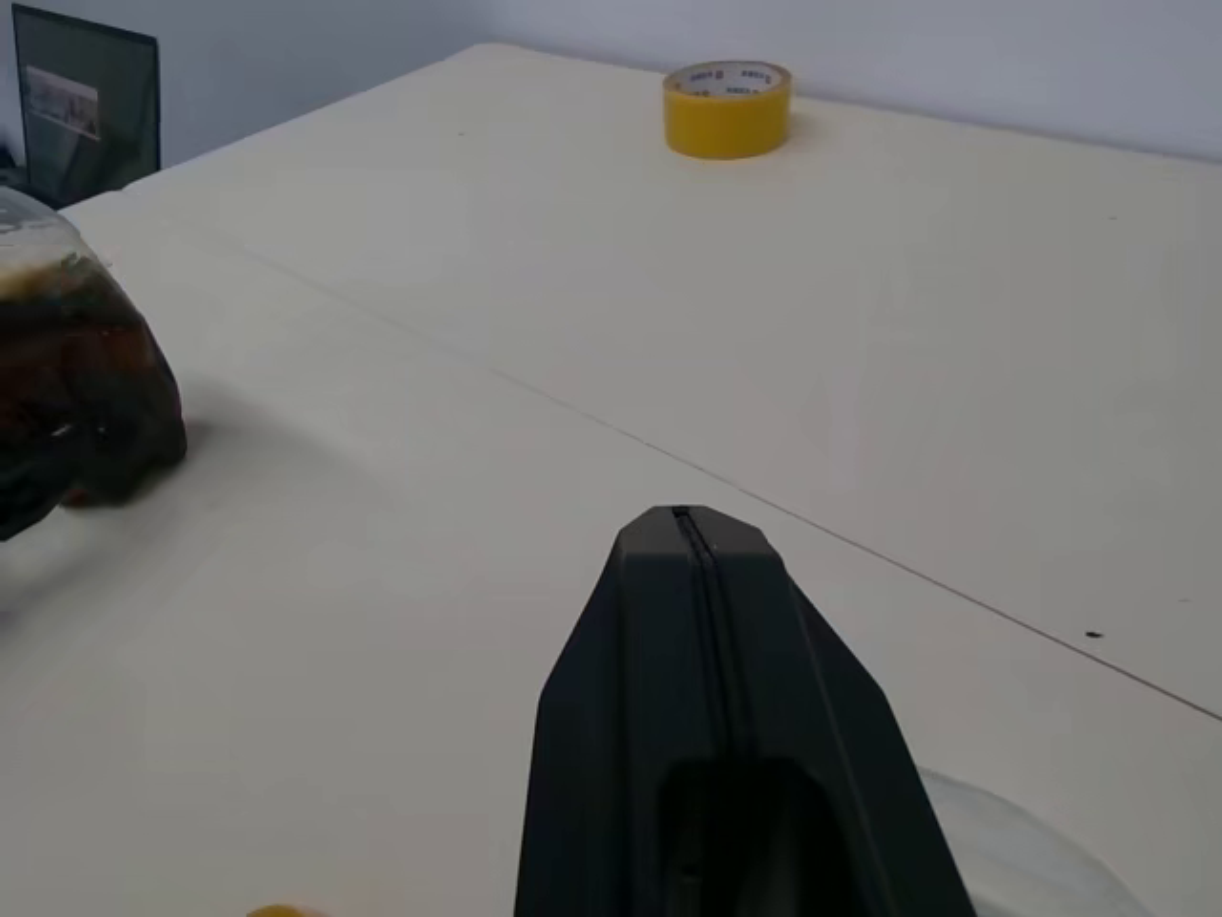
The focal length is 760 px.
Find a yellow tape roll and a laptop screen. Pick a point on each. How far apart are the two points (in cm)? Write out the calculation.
Yellow tape roll: pixel (728, 107), depth ≈ 47.9 cm
Laptop screen: pixel (88, 119), depth ≈ 83.0 cm
Difference in the image plane ≈ 67.4 cm
Depth difference = 83.0 - 47.9 = 35.1 cm
Total distance = √(difference in the image plane² + depth difference²) = √(67.4² + 35.1²) = 76.0 cm
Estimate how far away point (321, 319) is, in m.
0.39
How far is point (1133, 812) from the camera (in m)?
0.19
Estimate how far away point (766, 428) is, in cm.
30.6
